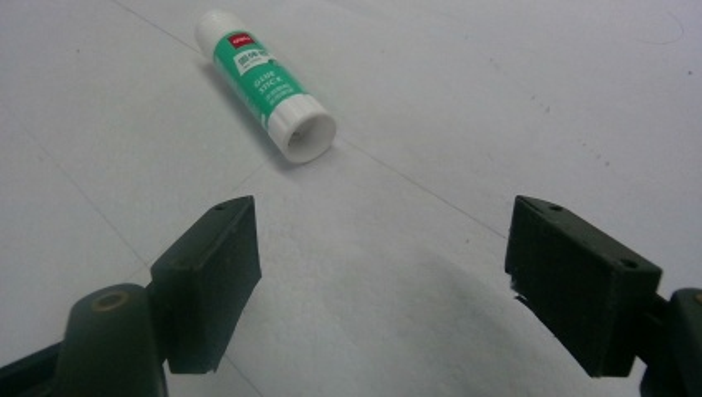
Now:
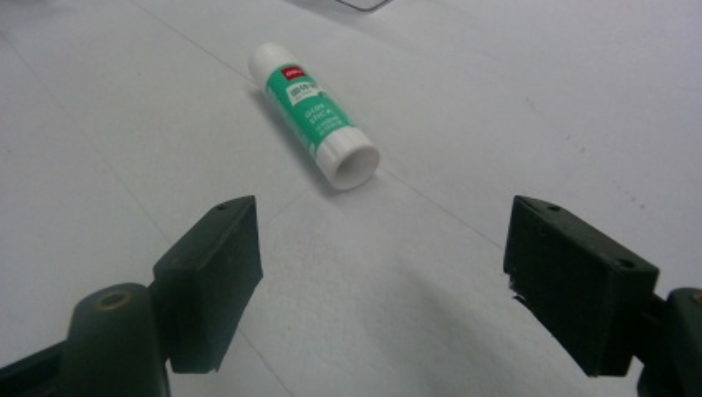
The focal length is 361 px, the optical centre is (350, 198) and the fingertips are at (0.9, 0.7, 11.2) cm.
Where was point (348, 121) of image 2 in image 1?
[300, 88]
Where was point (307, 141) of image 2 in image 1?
[257, 112]
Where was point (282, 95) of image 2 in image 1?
[230, 64]
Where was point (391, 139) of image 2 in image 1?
[350, 108]
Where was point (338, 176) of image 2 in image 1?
[293, 147]
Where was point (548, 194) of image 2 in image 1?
[514, 155]
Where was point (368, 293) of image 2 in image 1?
[327, 269]
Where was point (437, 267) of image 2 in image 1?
[400, 237]
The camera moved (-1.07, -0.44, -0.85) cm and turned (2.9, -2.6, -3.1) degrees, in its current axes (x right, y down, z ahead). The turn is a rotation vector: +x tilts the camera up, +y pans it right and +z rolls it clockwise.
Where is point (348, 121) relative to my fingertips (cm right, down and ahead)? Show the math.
In image 1: (300, 88)
Lens distortion: small
Without the rotation = (300, 88) rotated by (-2.9, 2.6, 3.1) degrees = (323, 106)
Shift in x = 323 - 348 = -25 px
Pixels from centre = 323 - 350 = -27 px
Depth = (focal length · move right - pixels from centre · move ahead) / shift = (361 · (-1.07) - (-27) · (-0.85)) / (-25) = (-386.27 - 22.95) / (-25) = -409.22 / (-25) = 16.4 cm
Right of the camera = (x - centre x) · depth / focal length = (348 - 350) · 16.4 / 361 = -0.1 cm
Down from the camera = (y - centre y) · depth / focal length = (121 - 198) · 16.4 / 361 = -3.5 cm
Offset = (right, down, depth) - fingertips = (-0.1, -3.5, 16.4) - (0.9, 0.7, 11.2) = (-1.0, -4.2, 5.2) cm
Between the fingers? no
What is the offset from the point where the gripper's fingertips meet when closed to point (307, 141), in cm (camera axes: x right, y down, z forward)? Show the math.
In image 1: (257, 112)
Lens distortion: small
Without the rotation = (257, 112) rotated by (-2.9, 2.6, 3.1) degrees = (279, 128)
Shift in x = 279 - 307 = -28 px
Pixels from centre = 279 - 350 = -71 px
Depth = (focal length · move right - pixels from centre · move ahead) / shift = (361 · (-1.07) - (-71) · (-0.85)) / (-28) = (-386.27 - 60.35) / (-28) = -446.62 / (-28) = 16.0 cm
Right of the camera = (x - centre x) · depth / focal length = (307 - 350) · 16.0 / 361 = -1.9 cm
Down from the camera = (y - centre y) · depth / focal length = (141 - 198) · 16.0 / 361 = -2.5 cm
Offset = (right, down, depth) - fingertips = (-1.9, -2.5, 16.0) - (0.9, 0.7, 11.2) = (-2.8, -3.2, 4.8) cm
Between the fingers? no
